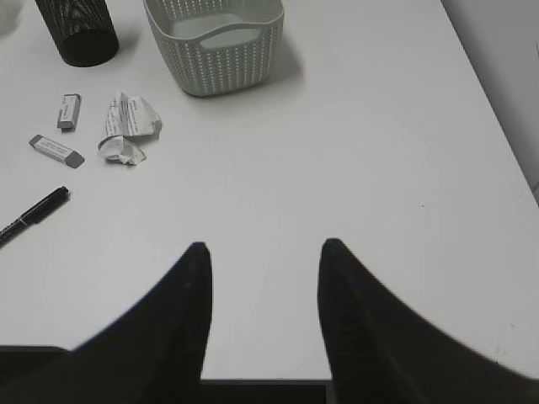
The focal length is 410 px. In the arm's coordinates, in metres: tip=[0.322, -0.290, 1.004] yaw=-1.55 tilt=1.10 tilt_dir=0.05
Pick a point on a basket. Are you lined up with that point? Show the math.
Basket: pixel (217, 45)
Spot straight below the gripper: below the picture
Offset right in the picture ~ -0.059 m
Offset up in the picture ~ 0.375 m
Picture right, in the arm's axes = (cos(yaw), sin(yaw)) = (cos(-1.55), sin(-1.55)) = (0.021, -1.000)
Picture up, in the arm's axes = (-sin(yaw), cos(yaw)) = (1.000, 0.021)
Move = offset right * picture right + offset up * picture up = -0.059 * (0.021, -1.000) + 0.375 * (1.000, 0.021) = (0.374, 0.067) m
Goal = tip + move = (0.322, -0.290) + (0.374, 0.067) = (0.696, -0.223) m
Distance to move = sqrt(0.374**2 + 0.067**2) = 0.380 m
Lined up (within 0.02 m)? 0.380 >= 0.02, so no
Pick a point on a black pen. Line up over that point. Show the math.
Black pen: pixel (40, 210)
Spot straight below the gripper: below the picture
Offset right in the picture ~ -0.222 m
Offset up in the picture ~ 0.178 m
Picture right, in the arm's axes = (cos(yaw), sin(yaw)) = (cos(-1.55), sin(-1.55)) = (0.021, -1.000)
Picture up, in the arm's axes = (-sin(yaw), cos(yaw)) = (1.000, 0.021)
Move = offset right * picture right + offset up * picture up = -0.222 * (0.021, -1.000) + 0.178 * (1.000, 0.021) = (0.173, 0.226) m
Goal = tip + move = (0.322, -0.290) + (0.173, 0.226) = (0.495, -0.064) m
Distance to move = sqrt(0.173**2 + 0.226**2) = 0.285 m
Lined up before moving (within 0.02 m)? 0.285 >= 0.02, so no
